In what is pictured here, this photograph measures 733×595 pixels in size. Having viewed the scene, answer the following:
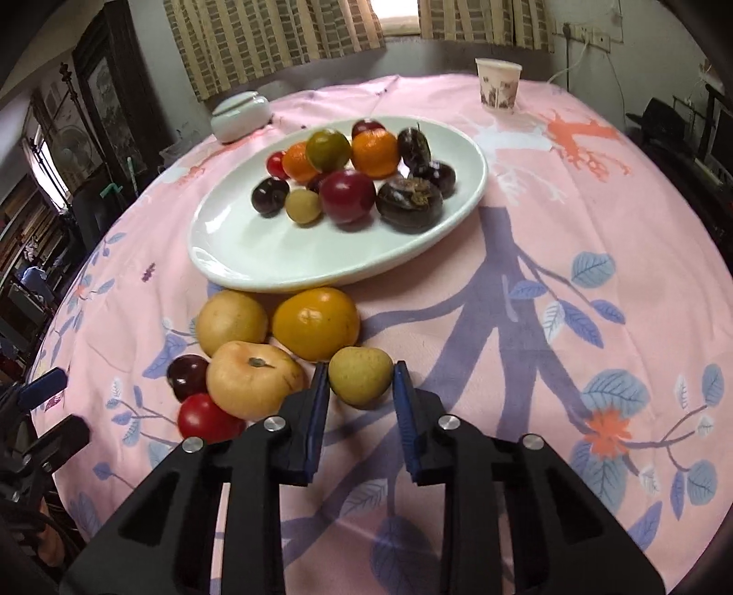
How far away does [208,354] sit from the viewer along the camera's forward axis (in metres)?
0.143

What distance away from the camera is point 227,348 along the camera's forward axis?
120mm

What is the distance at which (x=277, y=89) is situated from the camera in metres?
0.974

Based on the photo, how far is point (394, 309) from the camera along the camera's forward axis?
15.5cm

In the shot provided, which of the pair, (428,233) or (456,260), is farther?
(456,260)

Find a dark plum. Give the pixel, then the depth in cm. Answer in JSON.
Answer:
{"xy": [188, 371], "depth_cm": 13.1}

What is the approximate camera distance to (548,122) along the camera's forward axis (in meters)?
0.269

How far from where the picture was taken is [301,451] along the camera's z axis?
0.068 meters

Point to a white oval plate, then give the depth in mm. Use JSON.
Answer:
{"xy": [238, 256], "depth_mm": 207}

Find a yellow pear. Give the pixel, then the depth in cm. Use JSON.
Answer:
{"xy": [232, 321], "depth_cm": 14.0}

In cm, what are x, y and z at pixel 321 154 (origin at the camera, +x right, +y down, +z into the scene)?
(-3.4, -11.7, 20.6)

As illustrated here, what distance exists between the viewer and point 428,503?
0.093 m

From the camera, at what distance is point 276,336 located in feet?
0.436

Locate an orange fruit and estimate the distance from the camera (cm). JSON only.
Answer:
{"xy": [316, 323], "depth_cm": 12.6}

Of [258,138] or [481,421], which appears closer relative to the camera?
[481,421]

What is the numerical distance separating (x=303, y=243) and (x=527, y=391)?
0.172 meters

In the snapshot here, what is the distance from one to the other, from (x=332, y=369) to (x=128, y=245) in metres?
0.406

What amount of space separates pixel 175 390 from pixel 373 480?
116 mm

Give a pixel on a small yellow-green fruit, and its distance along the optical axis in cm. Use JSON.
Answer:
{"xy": [361, 375], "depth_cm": 10.8}

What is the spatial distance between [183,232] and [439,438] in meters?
0.331

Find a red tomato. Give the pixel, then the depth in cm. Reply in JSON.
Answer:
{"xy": [206, 419], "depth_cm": 10.8}

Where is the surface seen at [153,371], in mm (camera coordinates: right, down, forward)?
(-156, 54, 162)
